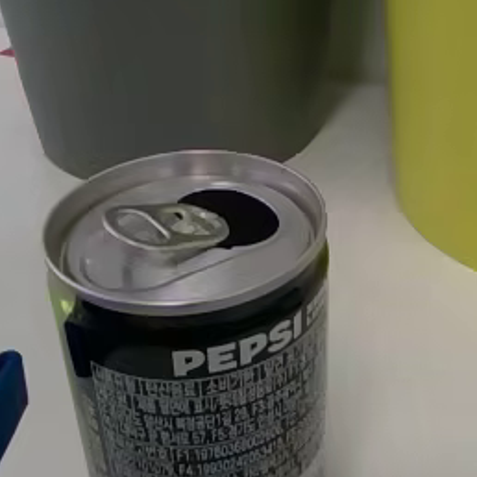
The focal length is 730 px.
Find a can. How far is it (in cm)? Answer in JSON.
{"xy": [193, 328], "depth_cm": 11.5}
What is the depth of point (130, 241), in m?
0.129
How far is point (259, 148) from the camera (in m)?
0.360
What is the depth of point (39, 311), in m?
0.273
